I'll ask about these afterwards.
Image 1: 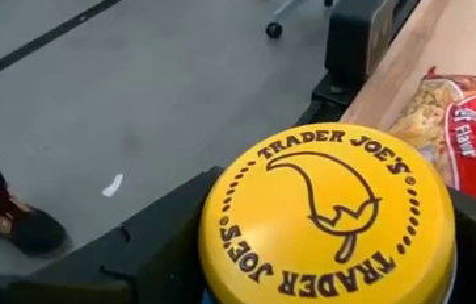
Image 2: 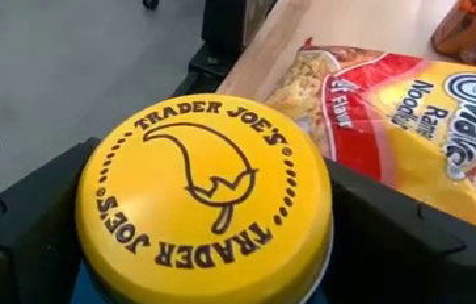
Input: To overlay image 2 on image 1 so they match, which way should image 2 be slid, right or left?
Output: right
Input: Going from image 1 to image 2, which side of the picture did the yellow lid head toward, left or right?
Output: left
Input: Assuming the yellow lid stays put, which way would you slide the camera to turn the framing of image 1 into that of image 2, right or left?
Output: right
